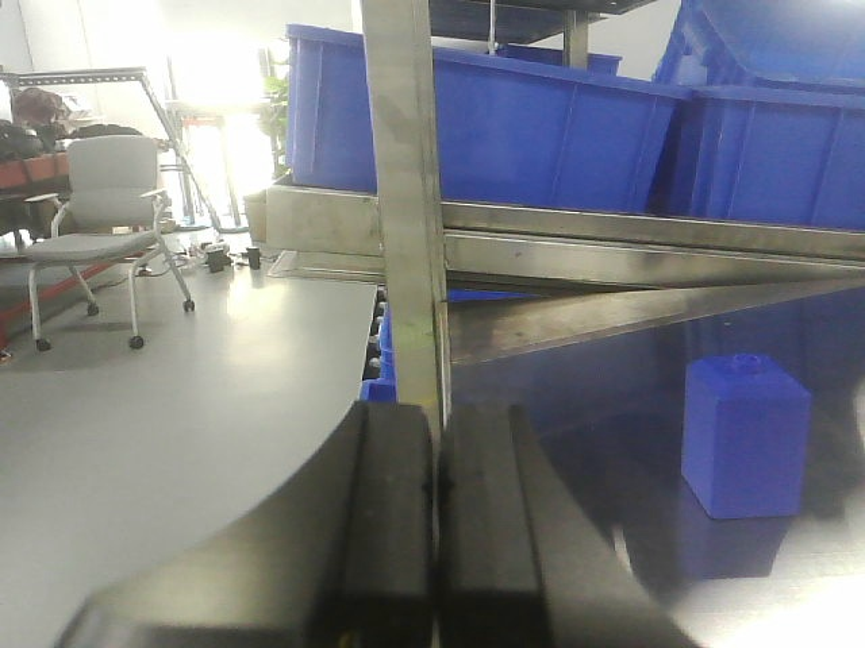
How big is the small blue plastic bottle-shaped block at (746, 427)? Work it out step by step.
Real size ≈ 8.0 cm
Endpoints: (741, 517), (750, 356)
Size in the image = √((750 - 741)² + (517 - 356)²) = 161 px
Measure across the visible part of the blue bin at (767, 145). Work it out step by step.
Real size ≈ 14.4 cm
Endpoints: (762, 221), (771, 90)
Size in the image = √((771 - 762)² + (221 - 90)²) = 131 px
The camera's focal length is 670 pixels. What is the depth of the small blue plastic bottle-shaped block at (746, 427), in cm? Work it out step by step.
Depth = focal length × real size / size in the image = 670 × 8.0 / 161 = 33.3 cm
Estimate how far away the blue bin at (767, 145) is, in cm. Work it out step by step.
Depth = focal length × real size / size in the image = 670 × 14.4 / 131 = 73.6 cm
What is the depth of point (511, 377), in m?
0.520
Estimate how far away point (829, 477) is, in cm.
36.6
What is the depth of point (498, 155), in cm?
78.7
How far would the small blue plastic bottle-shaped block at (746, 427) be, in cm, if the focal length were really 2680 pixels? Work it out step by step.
Depth = focal length × real size / size in the image = 2680 × 8.0 / 161 = 133.2 cm
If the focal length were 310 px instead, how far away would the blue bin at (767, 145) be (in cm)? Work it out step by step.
Depth = focal length × real size / size in the image = 310 × 14.4 / 131 = 34.1 cm
